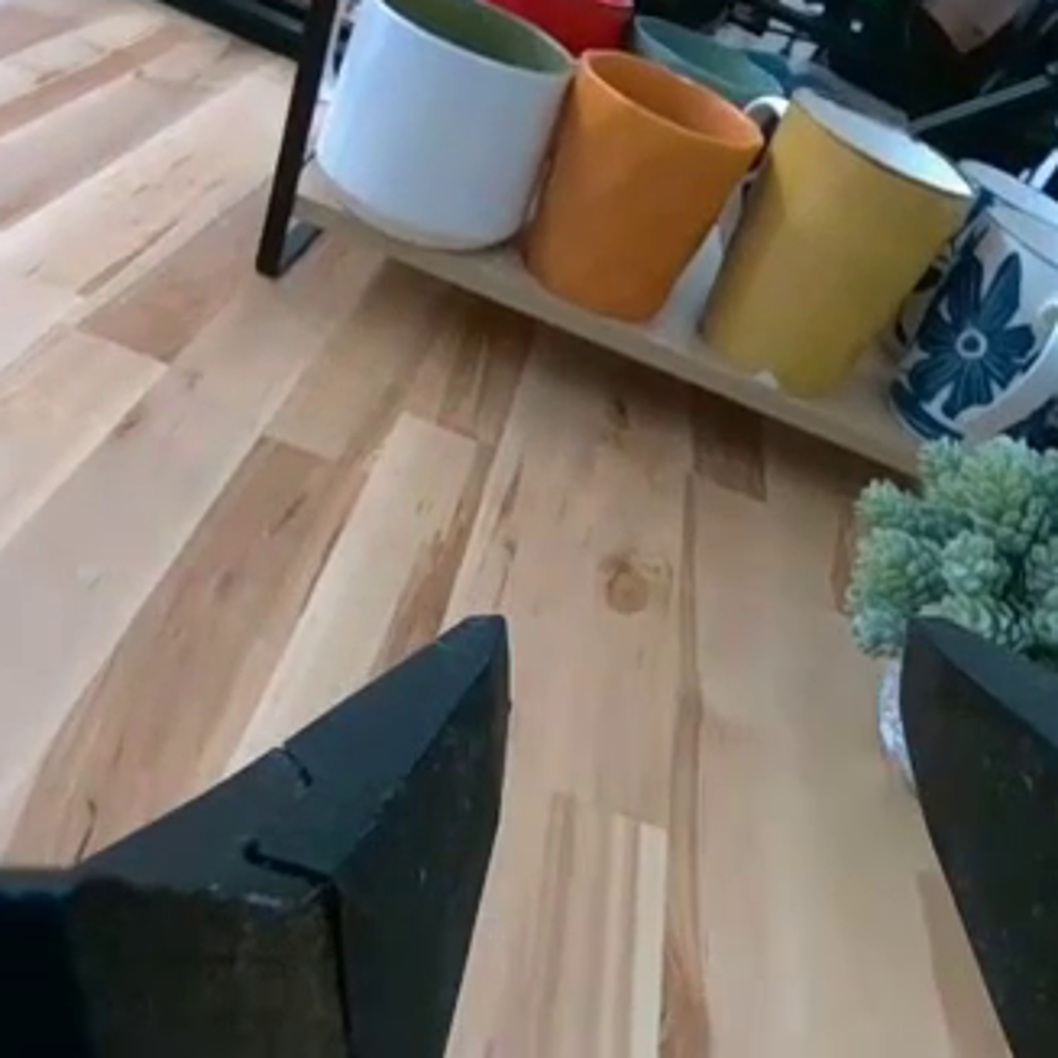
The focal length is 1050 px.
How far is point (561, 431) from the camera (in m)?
0.493
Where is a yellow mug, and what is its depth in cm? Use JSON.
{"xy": [859, 198], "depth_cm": 44.5}
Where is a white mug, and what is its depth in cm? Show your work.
Location: (448, 82)
Edge pixels: (327, 83), (546, 152)
Span in pixels = sqrt((546 - 327)^2 + (152 - 83)^2) = 230 px
Actual span: about 9.9 cm
Depth = focal length * actual span / span in pixels = 1050 * 9.9 / 230 = 45.2 cm
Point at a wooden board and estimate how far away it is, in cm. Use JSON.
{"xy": [846, 415], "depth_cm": 52.1}
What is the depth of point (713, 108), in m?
0.497
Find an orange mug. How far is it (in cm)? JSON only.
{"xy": [658, 147], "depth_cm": 43.5}
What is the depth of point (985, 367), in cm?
49.4
